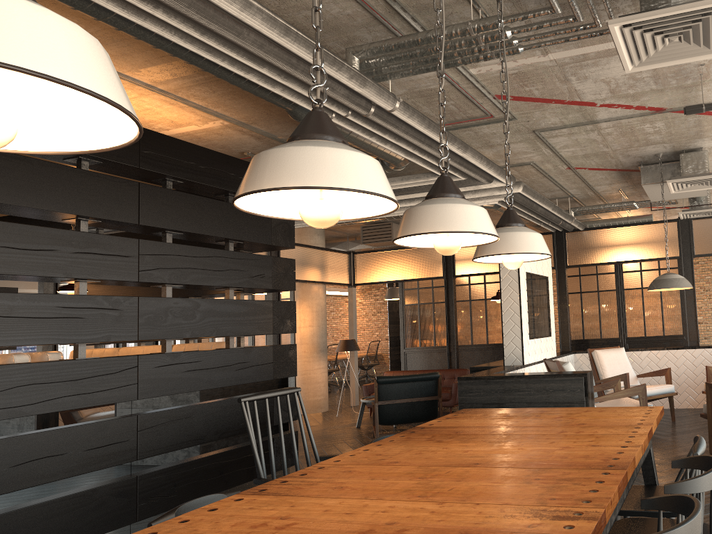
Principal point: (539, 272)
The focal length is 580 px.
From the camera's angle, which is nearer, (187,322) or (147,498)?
(147,498)

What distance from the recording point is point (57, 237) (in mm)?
3381

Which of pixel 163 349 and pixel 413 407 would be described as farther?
pixel 413 407

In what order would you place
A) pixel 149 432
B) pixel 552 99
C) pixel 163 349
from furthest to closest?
1. pixel 552 99
2. pixel 163 349
3. pixel 149 432

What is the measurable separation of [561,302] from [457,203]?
24.4 ft

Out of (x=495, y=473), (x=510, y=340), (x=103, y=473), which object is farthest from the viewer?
(x=510, y=340)

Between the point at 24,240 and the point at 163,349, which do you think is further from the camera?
the point at 163,349

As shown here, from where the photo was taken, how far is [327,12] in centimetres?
332

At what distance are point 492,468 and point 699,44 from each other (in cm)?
246

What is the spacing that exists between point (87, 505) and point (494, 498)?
10.6ft

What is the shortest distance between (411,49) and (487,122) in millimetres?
1814

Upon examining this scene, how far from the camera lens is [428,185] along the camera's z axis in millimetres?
6008

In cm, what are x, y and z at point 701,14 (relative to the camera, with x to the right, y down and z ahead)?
(82, -131, 295)

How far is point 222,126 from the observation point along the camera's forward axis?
4973 mm

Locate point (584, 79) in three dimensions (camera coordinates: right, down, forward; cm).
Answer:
(34, -148, 443)

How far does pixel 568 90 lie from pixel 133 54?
9.74 feet

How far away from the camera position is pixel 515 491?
64.4 inches

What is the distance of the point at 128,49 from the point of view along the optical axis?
360cm

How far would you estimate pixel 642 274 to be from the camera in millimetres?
9959

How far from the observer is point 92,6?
2623 mm

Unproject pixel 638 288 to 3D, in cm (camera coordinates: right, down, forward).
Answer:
(171, 28, 994)

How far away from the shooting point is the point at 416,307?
11182mm

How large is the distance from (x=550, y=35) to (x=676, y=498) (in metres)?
2.60
